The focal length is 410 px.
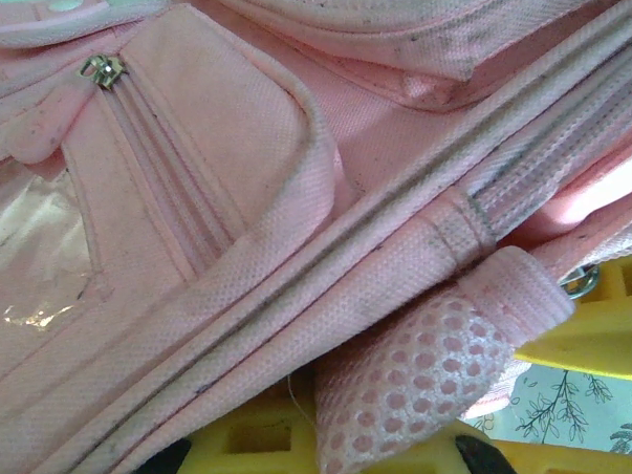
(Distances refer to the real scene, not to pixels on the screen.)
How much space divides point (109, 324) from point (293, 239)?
0.118 ft

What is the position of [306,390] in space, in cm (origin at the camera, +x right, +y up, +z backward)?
(-0.2, -3.0, -7.9)

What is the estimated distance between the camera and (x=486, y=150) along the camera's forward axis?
64 mm

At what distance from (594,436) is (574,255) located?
0.650 ft

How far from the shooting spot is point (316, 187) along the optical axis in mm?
70

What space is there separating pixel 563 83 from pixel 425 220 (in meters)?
0.03

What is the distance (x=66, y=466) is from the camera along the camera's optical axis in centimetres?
5.9

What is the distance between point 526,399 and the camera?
0.21 m

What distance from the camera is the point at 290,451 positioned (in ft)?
0.20

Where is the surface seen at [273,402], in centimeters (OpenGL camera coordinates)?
(-0.8, -3.0, -7.4)

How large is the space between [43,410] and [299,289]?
0.04m

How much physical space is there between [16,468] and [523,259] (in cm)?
8.3

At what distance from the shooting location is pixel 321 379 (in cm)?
6.9

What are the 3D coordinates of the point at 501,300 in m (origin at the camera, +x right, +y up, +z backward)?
(0.028, -0.010, -0.061)

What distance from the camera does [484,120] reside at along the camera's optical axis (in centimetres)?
6.4

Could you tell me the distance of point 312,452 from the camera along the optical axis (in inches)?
2.35

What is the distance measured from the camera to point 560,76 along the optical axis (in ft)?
0.21

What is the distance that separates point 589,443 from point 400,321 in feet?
0.71
